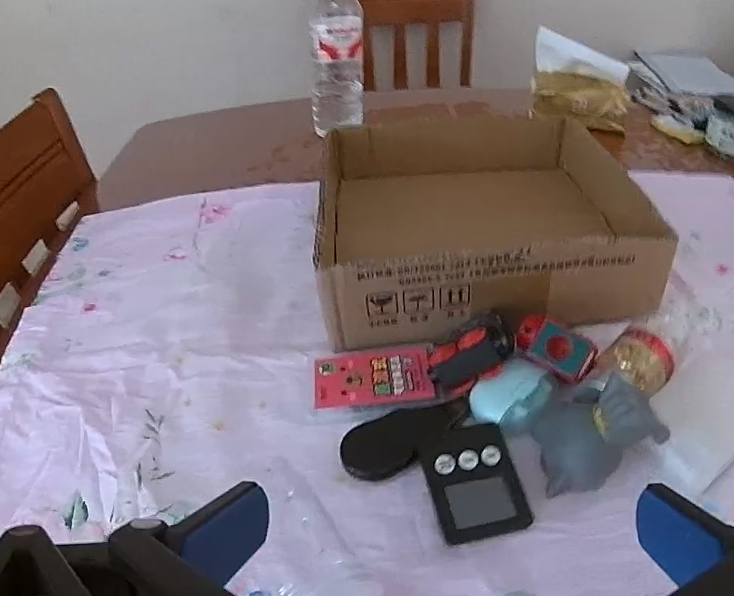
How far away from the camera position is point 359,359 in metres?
0.382

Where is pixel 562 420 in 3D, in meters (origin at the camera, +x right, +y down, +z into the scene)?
(0.109, 0.069, 0.299)

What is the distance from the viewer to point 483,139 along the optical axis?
554 millimetres

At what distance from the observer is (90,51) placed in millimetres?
1302

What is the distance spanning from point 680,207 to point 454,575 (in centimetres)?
45.9

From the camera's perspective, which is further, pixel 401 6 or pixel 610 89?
pixel 401 6

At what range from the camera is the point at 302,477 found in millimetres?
323

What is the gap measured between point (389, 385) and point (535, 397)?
0.308ft

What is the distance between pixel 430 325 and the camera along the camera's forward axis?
0.385 m

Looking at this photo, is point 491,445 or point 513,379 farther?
point 513,379

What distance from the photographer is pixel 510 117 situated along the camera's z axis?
1.780 ft

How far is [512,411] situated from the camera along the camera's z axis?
325mm

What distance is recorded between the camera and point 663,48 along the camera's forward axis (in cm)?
135.7

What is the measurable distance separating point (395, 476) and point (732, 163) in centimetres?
61.6

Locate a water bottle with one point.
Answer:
[337,51]

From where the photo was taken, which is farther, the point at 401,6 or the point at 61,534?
the point at 401,6

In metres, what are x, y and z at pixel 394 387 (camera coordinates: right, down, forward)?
(0.017, 0.057, 0.359)

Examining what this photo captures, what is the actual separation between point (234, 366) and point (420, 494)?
0.165 metres
